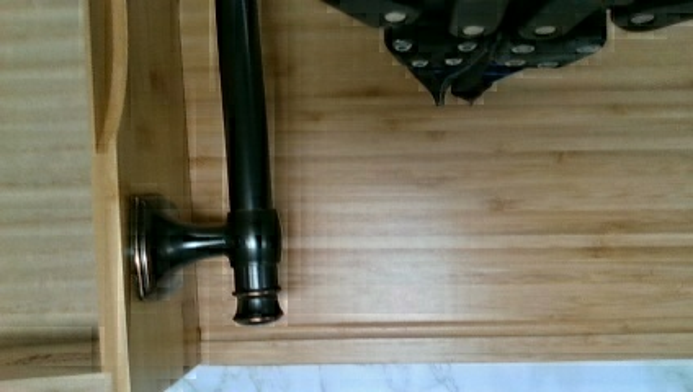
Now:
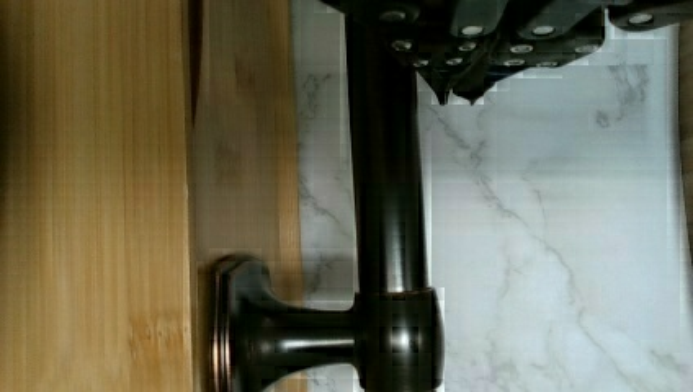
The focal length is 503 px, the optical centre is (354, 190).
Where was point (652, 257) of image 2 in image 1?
hidden
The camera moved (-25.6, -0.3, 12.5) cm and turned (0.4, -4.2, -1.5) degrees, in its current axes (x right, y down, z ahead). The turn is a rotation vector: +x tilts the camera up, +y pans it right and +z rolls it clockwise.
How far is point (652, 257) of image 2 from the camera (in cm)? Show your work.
Match in image 1: hidden, so can't triangulate
Depth by eye ≈ 27.5 cm
